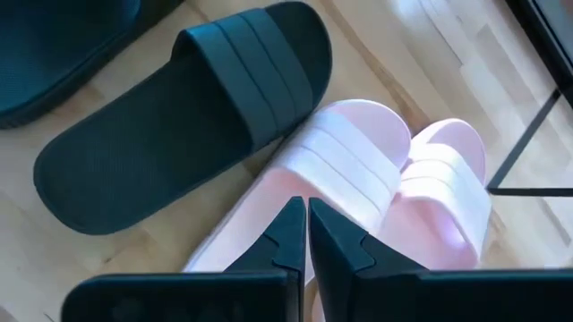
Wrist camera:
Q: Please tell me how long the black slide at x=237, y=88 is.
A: It's about 23.2 cm long.
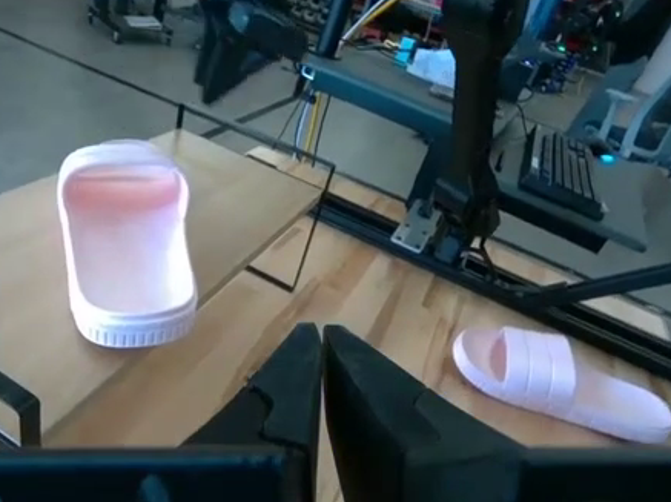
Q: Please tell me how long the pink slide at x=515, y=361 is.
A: It's about 26.3 cm long.
